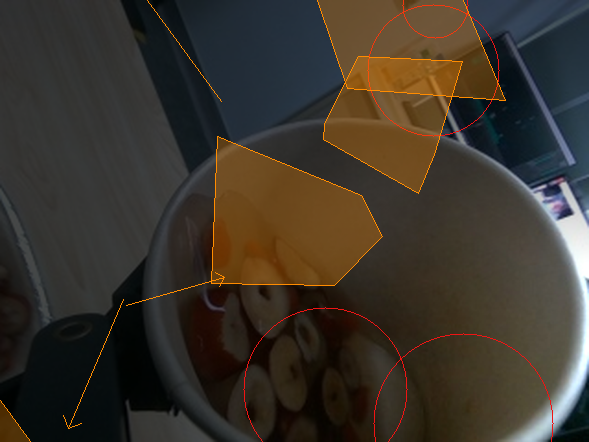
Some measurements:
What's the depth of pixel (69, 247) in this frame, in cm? 34
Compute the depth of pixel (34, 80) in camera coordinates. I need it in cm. 38
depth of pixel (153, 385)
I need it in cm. 7
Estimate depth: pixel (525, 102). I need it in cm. 155
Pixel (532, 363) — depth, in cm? 7
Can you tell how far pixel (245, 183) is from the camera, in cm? 9
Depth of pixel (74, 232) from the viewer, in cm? 35
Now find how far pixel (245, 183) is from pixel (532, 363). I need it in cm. 7
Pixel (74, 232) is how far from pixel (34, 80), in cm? 15
